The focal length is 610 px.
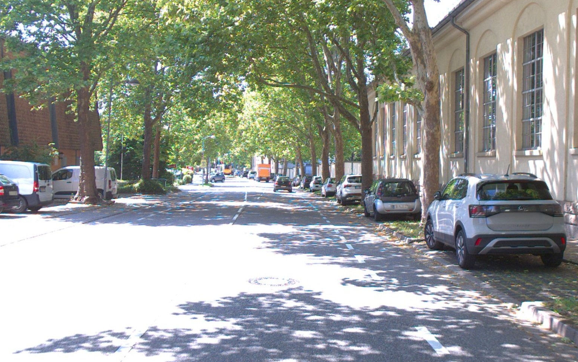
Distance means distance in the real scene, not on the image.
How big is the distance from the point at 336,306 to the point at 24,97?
79.1 feet

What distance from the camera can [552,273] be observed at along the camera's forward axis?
973 centimetres

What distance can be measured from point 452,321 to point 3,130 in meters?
28.3

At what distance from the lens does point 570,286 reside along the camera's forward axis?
28.1 ft

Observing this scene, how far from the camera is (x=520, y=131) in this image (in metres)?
18.2

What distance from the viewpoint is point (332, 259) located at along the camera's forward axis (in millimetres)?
11577

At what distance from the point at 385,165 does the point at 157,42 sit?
21.1 meters

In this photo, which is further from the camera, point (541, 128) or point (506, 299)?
point (541, 128)

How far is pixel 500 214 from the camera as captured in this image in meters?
9.94

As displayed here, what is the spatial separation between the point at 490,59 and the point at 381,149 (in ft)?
71.6

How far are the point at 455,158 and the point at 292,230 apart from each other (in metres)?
9.79

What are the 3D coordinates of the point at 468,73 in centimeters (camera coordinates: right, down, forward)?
(674, -385, 2250)

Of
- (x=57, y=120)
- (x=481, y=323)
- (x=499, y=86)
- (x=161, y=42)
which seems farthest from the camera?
(x=57, y=120)

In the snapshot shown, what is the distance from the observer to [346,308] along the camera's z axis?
24.1ft

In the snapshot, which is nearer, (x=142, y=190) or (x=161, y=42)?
(x=161, y=42)

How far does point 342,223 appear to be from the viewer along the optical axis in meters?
20.9

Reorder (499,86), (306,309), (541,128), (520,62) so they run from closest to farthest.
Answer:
(306,309)
(541,128)
(520,62)
(499,86)

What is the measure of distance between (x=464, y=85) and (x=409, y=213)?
5.48 metres

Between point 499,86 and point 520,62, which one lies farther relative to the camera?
point 499,86

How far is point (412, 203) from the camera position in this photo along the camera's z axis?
21470mm

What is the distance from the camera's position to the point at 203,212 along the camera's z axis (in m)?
25.6

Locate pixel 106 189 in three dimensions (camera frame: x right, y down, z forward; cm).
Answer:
(-907, 41, 3038)

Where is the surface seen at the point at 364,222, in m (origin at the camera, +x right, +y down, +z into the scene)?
(2.71, 1.41, 21.71)
